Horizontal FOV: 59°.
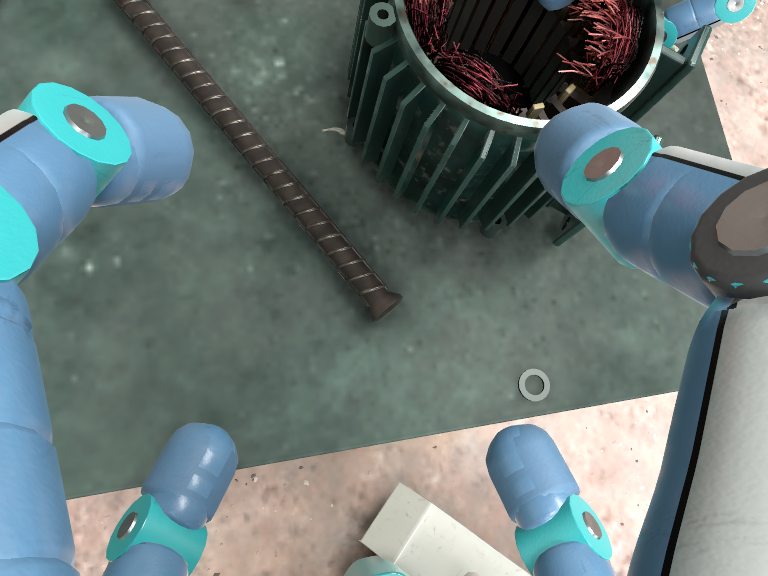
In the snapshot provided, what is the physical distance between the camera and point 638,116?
0.28 meters

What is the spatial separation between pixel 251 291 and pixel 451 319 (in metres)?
0.09

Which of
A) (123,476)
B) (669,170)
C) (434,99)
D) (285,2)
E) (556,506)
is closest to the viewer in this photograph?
(669,170)

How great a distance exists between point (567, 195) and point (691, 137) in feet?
0.93

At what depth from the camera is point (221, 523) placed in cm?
105.0

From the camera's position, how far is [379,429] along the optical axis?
0.28 m

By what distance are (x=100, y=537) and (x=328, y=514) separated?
346 millimetres

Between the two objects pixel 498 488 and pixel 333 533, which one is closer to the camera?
pixel 498 488

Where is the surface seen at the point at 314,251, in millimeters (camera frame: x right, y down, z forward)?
(-30, -16, 293)

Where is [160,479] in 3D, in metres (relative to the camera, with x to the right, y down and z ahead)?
(-0.044, 0.037, 0.132)

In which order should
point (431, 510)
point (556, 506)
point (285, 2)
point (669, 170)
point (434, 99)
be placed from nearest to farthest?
point (669, 170) < point (556, 506) < point (434, 99) < point (285, 2) < point (431, 510)

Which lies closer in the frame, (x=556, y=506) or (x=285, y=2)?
(x=556, y=506)

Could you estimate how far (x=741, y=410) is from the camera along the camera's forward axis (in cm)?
5.1

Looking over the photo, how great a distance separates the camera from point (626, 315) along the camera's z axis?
0.31 m

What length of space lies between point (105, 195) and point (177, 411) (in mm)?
194

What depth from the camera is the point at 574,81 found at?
25.9 cm

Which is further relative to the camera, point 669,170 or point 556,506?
point 556,506

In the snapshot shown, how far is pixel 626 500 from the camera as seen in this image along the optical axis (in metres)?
1.15

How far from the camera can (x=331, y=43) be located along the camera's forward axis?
0.32m

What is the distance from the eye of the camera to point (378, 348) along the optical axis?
28.7 cm

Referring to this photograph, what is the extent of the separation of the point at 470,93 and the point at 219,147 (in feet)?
0.41

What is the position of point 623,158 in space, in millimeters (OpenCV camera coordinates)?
(30, -16, 85)

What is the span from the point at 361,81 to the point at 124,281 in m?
0.13
